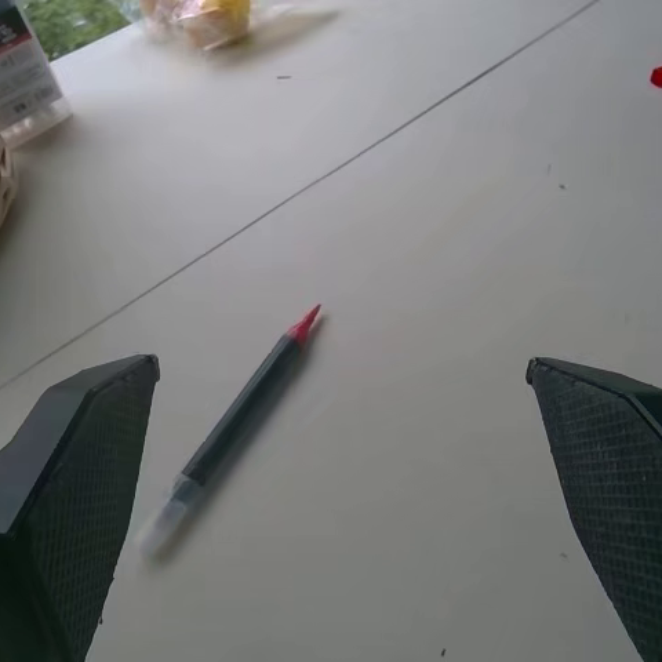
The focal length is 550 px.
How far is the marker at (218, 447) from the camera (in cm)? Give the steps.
Physical size ≈ 12.0 cm
Edges: (142, 551), (319, 311)
Size in pixels = √((319 − 142)² + (551 − 311)²) = 298 px
Depth = focal length × physical size / size in pixels = 550 × 12.0 / 298 = 22.1 cm
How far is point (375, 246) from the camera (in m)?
0.266
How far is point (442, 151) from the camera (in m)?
0.305
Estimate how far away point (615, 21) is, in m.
0.357
